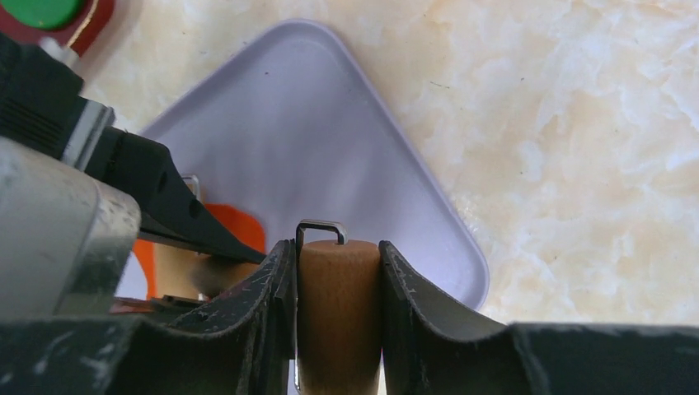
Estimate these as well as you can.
What's the camera depth reading for pixel (514, 259)?
A. 504 millimeters B. 230 millimeters

B

If you measured straight from pixel (473, 179) to pixel (188, 253) with a ruler, what would you get?
A. 174 millimeters B. 115 millimeters C. 264 millimeters D. 400 millimeters

A

Could you tell me how far apart pixel (341, 85) and pixel (173, 286) really are?
A. 79 millimeters B. 155 millimeters C. 110 millimeters

B

Is pixel (473, 179) or pixel (173, 286) the nearer one?
A. pixel (173, 286) B. pixel (473, 179)

A

I'd like the distance from the camera to pixel (188, 253).
A. 190 millimeters B. 358 millimeters

A

Kindly provide the distance between pixel (205, 52) and pixel (518, 317).
A. 580 millimeters B. 398 millimeters C. 273 millimeters

C

What depth does the camera see pixel (518, 317) at?
A. 235 millimeters B. 725 millimeters C. 413 millimeters

A

